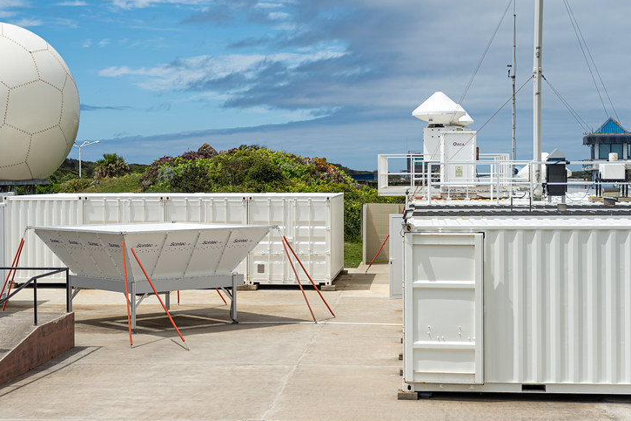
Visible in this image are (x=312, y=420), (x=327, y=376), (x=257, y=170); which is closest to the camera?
(x=312, y=420)

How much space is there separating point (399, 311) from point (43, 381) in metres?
9.19

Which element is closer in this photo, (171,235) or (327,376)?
(327,376)

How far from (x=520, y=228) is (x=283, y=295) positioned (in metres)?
11.9

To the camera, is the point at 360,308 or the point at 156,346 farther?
the point at 360,308

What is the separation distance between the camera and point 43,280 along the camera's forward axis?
926 inches

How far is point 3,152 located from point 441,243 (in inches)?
903

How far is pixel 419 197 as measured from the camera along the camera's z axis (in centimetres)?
2356

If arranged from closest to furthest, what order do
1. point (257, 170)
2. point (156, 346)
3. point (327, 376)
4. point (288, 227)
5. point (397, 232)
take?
point (327, 376), point (156, 346), point (397, 232), point (288, 227), point (257, 170)

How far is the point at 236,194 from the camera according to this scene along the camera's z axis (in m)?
22.8

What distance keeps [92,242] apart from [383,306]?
24.9 feet

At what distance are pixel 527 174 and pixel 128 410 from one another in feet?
75.7

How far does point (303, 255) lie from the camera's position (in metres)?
22.6

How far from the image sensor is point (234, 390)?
11.4m

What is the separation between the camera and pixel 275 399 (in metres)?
10.8

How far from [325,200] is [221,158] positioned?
23.3m

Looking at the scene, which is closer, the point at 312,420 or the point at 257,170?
the point at 312,420

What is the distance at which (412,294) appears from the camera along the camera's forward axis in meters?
10.6

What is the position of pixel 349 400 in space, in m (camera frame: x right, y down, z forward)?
(0.45, 2.53, 10.74)

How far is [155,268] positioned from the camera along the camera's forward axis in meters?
15.8

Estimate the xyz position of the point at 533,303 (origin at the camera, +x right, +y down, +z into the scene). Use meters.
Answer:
(2.81, 1.20, 10.51)

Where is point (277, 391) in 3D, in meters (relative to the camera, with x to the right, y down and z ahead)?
(-0.54, 2.53, 11.23)

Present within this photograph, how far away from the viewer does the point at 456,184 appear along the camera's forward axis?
17.0 meters
